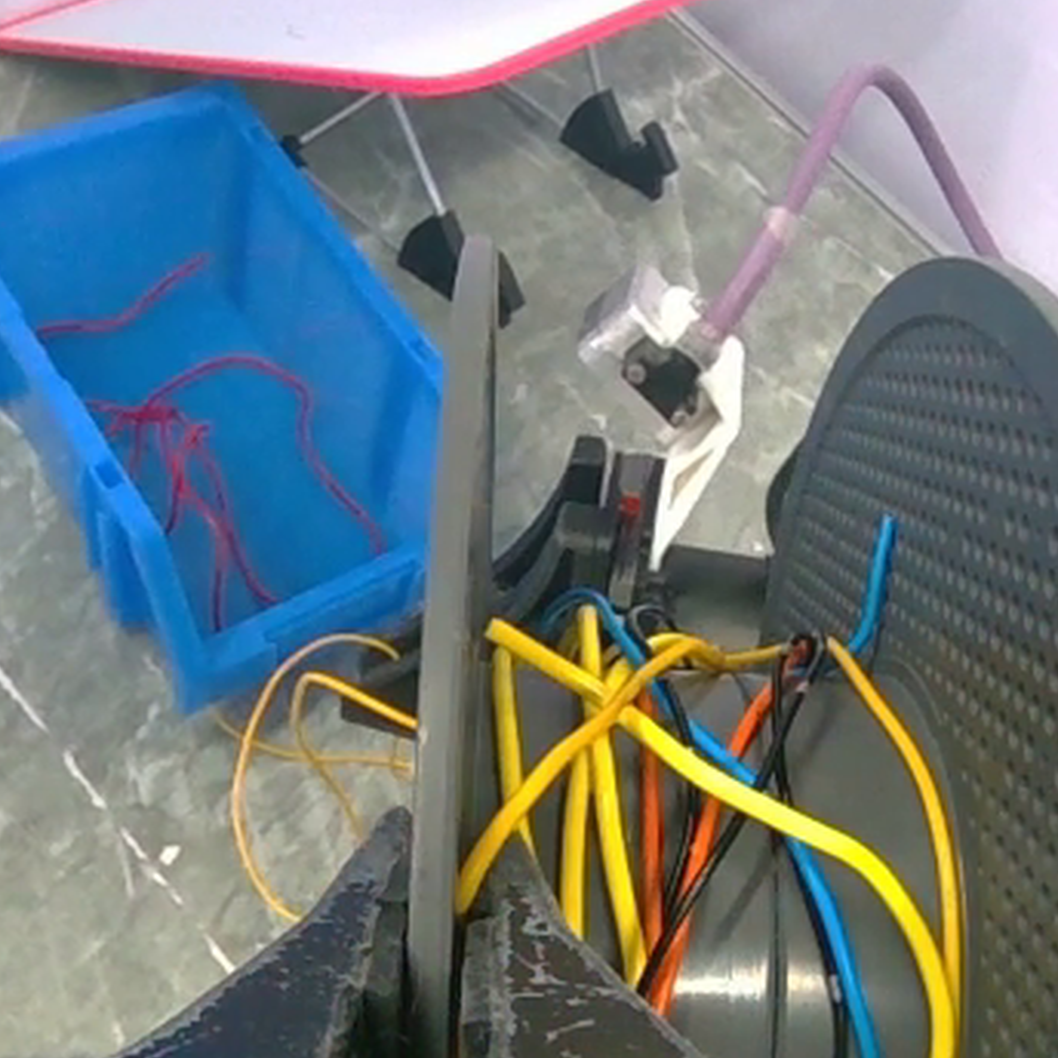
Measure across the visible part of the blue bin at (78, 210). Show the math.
Actual size ≈ 25.3 cm
Edge pixels: (51, 129), (366, 628)
Apparent size = √((366 − 51)² + (628 − 129)²) = 590 px
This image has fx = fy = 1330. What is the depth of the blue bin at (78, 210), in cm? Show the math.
Depth = focal length × actual size ÷ apparent size = 1330 × 25.3 ÷ 590 = 57.0 cm
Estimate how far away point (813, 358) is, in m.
0.76
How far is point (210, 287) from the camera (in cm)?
67.7
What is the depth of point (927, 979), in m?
0.15
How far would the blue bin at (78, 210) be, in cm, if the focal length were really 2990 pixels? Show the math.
Depth = focal length × actual size ÷ apparent size = 2990 × 25.3 ÷ 590 = 128.2 cm
